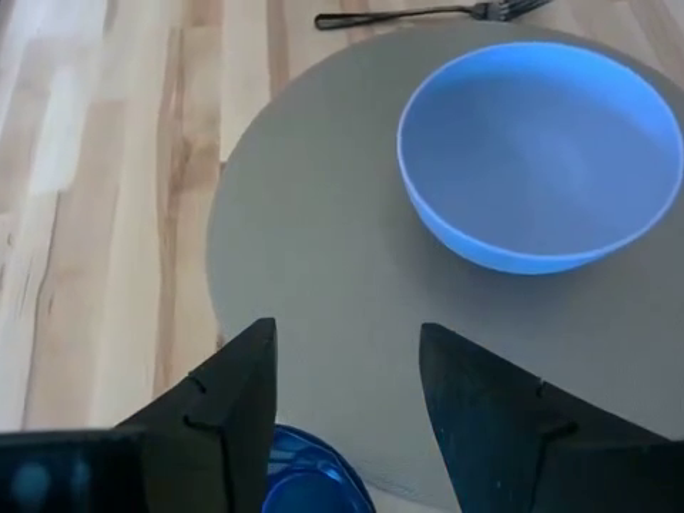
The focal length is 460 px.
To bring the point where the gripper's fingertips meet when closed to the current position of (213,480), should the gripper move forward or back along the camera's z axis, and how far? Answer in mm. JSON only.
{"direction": "back", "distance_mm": 54}

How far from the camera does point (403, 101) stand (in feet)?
1.245

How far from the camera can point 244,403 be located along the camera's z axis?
0.070m

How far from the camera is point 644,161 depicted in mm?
267

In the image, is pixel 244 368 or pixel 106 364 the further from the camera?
pixel 106 364

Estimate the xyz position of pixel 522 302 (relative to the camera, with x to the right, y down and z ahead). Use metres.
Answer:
(0.114, 0.030, 0.302)

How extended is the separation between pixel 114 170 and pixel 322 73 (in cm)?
19.8

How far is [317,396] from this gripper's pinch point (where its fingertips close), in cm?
19.1

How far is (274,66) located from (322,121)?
0.083m

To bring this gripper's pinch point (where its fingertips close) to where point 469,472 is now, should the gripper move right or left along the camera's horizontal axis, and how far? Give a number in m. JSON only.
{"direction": "right", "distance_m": 0.019}

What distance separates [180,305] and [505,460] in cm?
29.0

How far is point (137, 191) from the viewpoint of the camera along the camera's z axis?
370 millimetres

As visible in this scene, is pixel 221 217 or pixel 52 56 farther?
pixel 52 56

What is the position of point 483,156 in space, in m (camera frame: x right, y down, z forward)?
(0.100, -0.071, 0.335)

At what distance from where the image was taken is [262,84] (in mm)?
405

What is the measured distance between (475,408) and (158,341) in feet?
0.922

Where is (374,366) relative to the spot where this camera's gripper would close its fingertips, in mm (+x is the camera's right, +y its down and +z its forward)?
(17, 50, 183)

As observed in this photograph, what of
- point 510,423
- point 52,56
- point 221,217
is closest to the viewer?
point 510,423

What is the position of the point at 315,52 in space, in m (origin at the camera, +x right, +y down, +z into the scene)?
(-0.024, -0.184, 0.415)

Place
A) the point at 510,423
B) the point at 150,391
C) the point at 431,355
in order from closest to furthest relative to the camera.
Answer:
the point at 510,423 → the point at 431,355 → the point at 150,391

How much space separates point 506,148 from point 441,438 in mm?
284

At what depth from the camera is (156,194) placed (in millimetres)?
368

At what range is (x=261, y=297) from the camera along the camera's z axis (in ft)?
1.049

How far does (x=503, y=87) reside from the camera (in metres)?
0.309

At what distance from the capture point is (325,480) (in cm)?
26.1

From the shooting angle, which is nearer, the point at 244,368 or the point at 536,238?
the point at 244,368

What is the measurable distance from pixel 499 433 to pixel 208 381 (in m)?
0.046
